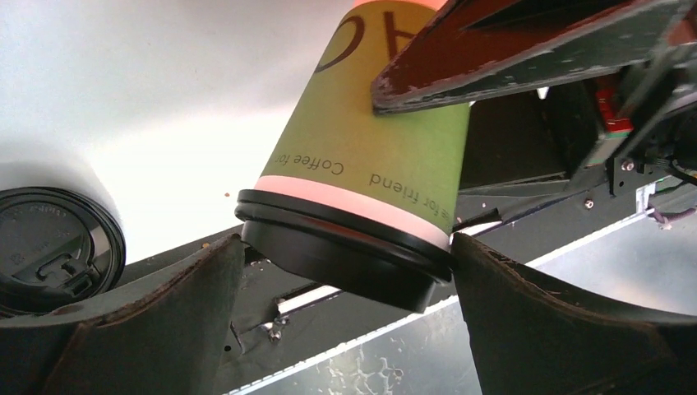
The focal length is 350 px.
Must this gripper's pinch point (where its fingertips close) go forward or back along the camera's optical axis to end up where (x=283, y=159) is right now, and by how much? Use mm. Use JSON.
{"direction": "back", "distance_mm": 31}

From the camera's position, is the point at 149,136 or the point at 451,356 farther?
the point at 451,356

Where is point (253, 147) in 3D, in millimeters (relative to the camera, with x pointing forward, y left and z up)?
(270, 74, 39)

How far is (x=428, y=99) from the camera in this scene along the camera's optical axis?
0.110 metres

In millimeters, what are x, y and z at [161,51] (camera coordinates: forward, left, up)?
(234, 126, 98)

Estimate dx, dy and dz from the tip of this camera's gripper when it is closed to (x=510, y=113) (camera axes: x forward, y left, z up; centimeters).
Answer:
(3.5, -8.5, 6.3)

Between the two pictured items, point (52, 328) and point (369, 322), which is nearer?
point (52, 328)

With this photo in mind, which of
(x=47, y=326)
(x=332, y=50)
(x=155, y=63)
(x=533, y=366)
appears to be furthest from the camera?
(x=155, y=63)

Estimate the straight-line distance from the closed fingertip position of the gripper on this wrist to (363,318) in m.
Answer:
0.221

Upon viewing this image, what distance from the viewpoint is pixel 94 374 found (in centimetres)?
6.3

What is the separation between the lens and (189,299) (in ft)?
0.325

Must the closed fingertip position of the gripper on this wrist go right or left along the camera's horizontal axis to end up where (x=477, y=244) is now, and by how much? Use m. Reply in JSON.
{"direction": "right", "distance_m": 0.047}

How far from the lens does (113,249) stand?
0.808 ft

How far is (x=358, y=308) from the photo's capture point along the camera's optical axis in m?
0.340

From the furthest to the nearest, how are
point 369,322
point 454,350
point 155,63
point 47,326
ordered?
point 454,350
point 369,322
point 155,63
point 47,326

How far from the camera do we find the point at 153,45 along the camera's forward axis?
0.231 metres

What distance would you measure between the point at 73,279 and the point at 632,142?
1.081ft

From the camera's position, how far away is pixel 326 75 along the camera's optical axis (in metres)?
0.129

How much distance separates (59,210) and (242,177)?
119 millimetres

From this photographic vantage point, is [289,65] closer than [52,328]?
No

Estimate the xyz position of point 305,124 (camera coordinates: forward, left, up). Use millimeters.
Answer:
(122, 15, 25)

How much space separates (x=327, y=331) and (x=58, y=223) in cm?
23.0

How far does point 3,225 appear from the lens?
225mm

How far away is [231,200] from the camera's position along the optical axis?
0.277 meters

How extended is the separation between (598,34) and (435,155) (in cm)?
5.4

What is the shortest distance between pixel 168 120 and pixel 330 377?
28.2cm

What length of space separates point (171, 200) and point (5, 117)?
0.353 ft
